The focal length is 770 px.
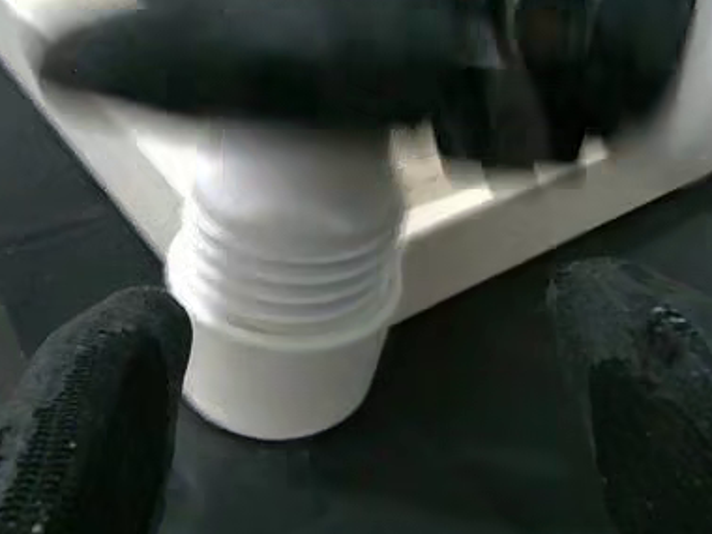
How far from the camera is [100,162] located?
0.248 meters

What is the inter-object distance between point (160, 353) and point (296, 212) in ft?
0.216

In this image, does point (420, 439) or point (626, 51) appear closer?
point (626, 51)

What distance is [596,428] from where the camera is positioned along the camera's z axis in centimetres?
8.6

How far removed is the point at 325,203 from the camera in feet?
0.483

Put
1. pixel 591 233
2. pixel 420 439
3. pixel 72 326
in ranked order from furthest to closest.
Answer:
pixel 591 233 > pixel 420 439 > pixel 72 326

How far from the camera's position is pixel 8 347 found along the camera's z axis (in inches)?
8.13

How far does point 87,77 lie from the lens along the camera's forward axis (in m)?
0.105

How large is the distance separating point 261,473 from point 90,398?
0.130 metres

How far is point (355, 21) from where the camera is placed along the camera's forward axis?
0.337 feet

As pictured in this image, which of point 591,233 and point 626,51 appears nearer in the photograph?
point 626,51

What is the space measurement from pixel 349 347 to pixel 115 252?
0.101 meters

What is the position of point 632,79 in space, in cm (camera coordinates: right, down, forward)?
(4.1, -2.7, 11.1)

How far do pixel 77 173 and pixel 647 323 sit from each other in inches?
9.14

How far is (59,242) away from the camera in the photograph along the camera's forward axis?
0.239 meters

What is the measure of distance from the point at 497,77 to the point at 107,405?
2.74 inches

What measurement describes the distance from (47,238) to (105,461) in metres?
0.188

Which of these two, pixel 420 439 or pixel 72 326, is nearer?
pixel 72 326

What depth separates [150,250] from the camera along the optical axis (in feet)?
0.792

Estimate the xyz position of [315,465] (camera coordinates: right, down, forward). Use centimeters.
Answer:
(-1.1, 5.2, 20.1)

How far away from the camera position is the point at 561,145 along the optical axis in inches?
4.60

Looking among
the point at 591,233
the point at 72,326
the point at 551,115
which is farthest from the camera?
the point at 591,233

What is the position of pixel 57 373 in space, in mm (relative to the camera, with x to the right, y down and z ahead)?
(-29, 11, 73)
